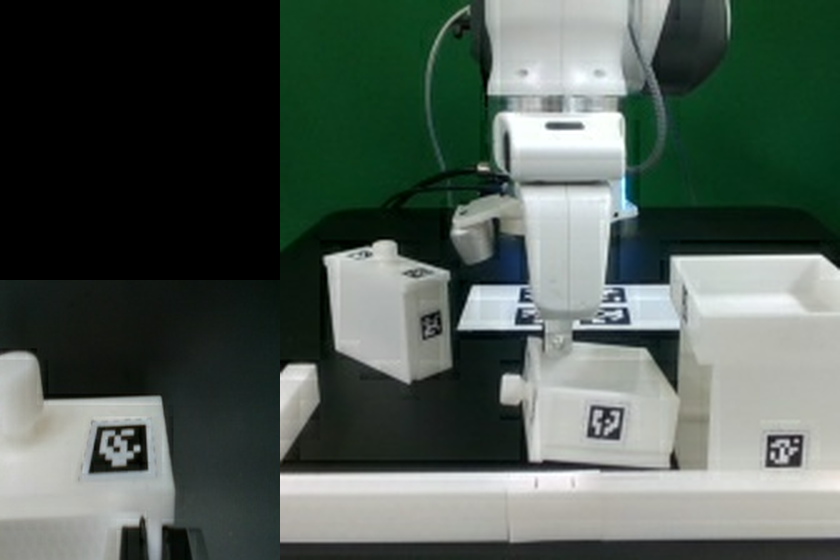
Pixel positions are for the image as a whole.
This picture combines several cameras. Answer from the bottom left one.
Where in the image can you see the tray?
[51,496]

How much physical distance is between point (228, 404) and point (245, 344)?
19mm

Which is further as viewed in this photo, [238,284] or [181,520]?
[181,520]

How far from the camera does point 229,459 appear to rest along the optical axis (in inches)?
5.05

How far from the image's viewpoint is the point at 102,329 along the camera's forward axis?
0.402 ft

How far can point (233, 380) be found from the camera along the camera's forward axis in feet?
0.40

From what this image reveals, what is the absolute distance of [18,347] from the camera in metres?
0.13

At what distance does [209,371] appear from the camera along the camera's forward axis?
121mm

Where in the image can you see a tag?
(120, 450)

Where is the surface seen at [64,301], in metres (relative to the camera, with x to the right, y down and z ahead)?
(-0.041, -0.036, 0.122)

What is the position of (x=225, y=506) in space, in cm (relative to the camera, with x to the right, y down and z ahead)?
(5.1, 2.9, 13.3)

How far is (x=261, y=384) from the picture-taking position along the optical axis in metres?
0.12

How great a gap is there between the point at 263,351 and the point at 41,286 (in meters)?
0.12

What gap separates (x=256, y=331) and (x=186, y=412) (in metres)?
0.04

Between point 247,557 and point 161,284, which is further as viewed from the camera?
point 247,557

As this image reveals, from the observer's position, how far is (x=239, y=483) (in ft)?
0.43

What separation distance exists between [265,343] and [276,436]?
0.03 m

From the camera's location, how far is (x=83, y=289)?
0.394ft
